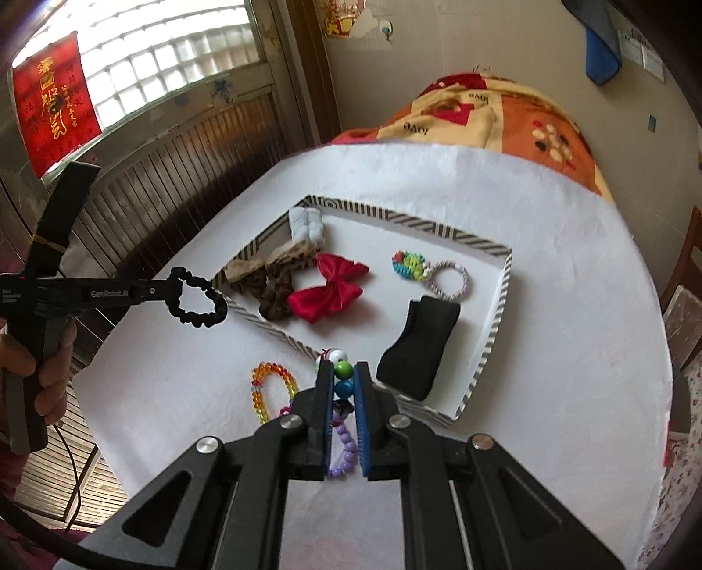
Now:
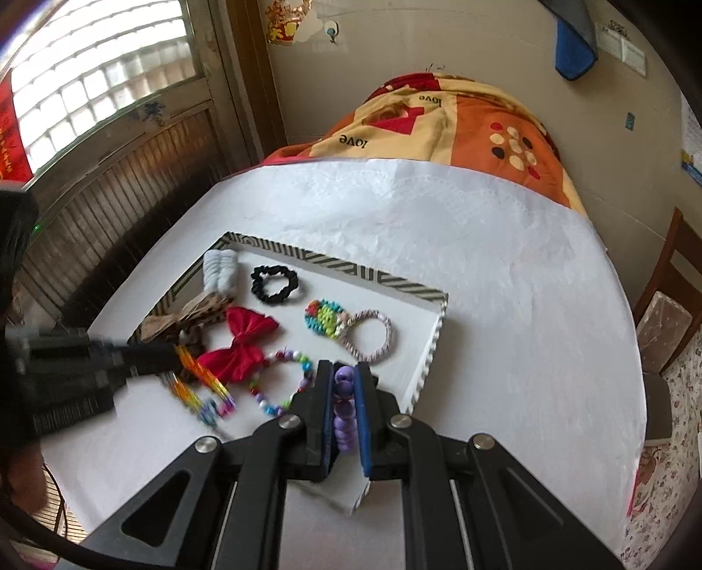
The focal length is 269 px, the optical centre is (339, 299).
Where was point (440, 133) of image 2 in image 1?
[491, 126]
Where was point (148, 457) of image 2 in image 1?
[221, 397]
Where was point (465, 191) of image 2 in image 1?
[516, 175]
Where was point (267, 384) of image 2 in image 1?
[361, 318]
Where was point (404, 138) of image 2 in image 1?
[461, 129]
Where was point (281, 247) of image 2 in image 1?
[364, 208]
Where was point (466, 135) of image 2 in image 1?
[512, 130]
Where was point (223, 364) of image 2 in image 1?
[319, 298]
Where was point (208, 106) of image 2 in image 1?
[271, 90]
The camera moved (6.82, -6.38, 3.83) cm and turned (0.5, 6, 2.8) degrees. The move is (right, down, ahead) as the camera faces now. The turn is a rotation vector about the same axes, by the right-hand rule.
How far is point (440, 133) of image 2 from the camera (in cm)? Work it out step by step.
In image 1: (491, 126)
Lens distortion: too large to triangulate
Depth by eye ≈ 39.8 cm
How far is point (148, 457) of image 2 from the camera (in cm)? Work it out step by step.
In image 1: (221, 397)
Lens distortion: too large to triangulate
Depth by eye ≈ 20.9 cm
